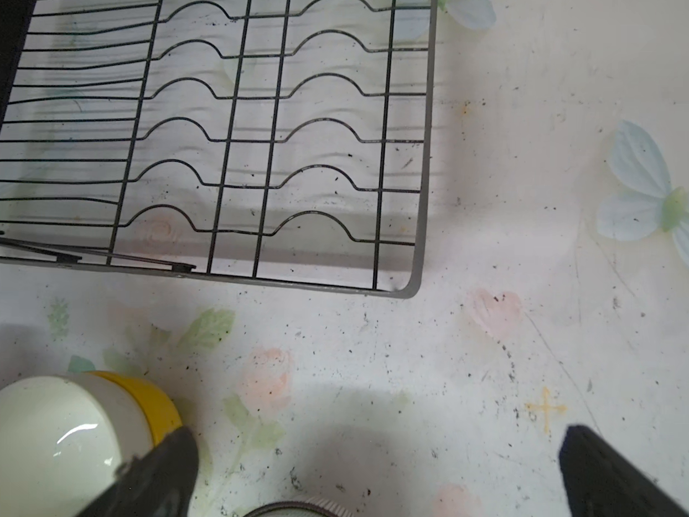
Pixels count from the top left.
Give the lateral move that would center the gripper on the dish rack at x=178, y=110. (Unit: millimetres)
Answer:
177 millimetres left
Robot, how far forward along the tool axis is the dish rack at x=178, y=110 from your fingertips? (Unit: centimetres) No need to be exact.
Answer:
28 centimetres
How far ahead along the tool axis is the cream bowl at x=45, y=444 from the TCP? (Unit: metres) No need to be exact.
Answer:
0.09 metres
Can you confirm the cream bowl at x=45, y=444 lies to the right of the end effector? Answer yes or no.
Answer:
no
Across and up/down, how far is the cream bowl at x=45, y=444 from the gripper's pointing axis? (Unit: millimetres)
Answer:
197 millimetres left / 115 millimetres down
